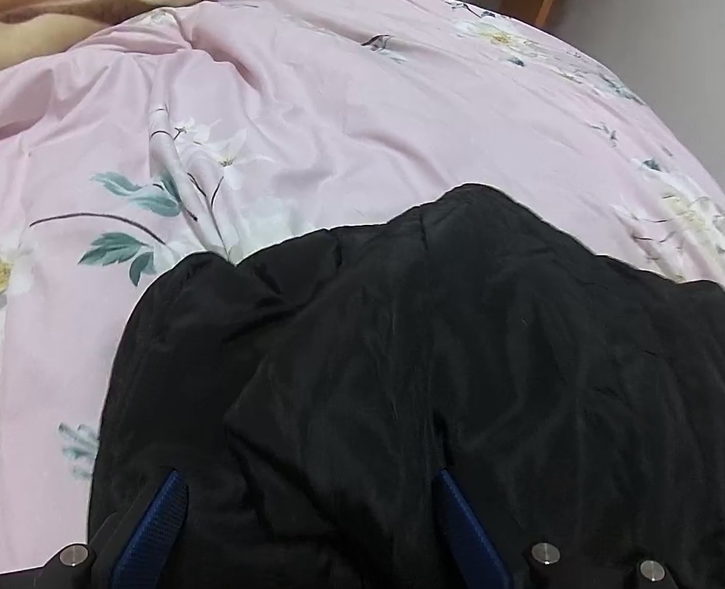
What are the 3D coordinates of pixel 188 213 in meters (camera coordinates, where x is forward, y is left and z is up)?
(0.233, 0.105, 0.053)

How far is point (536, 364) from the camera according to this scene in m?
0.134

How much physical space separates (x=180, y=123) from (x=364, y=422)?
287mm

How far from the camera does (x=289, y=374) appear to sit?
4.55 inches

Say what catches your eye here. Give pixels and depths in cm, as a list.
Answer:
- black coat (449,402): 12.2 cm
- pink floral bed (53,377): 15.6 cm

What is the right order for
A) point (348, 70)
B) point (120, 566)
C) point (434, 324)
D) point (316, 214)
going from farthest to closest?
point (348, 70) → point (316, 214) → point (434, 324) → point (120, 566)

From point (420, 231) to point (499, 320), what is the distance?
1.88 inches

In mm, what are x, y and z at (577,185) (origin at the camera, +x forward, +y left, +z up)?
(348, -208, 112)

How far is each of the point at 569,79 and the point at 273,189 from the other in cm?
65.4

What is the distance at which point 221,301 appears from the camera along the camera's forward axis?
0.463ft

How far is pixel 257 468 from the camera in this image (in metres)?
0.104

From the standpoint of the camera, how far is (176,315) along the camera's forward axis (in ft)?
0.443

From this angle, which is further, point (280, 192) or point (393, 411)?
point (280, 192)

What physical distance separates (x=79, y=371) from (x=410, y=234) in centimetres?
16.7

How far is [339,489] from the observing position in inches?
3.84

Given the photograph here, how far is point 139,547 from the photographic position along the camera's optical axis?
0.212ft

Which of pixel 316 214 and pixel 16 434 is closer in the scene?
pixel 16 434

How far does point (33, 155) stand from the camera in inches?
10.52
